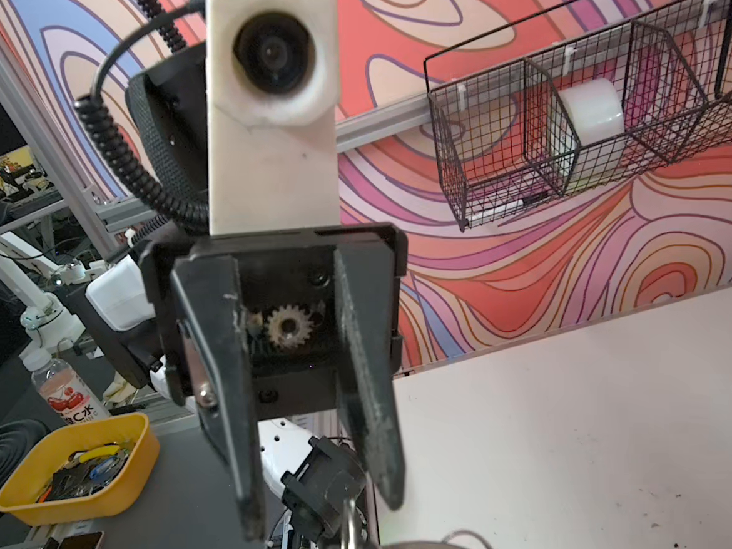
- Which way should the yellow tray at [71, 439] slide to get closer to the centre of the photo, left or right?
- right
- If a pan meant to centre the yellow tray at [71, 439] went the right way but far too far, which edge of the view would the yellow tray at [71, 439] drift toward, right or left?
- right
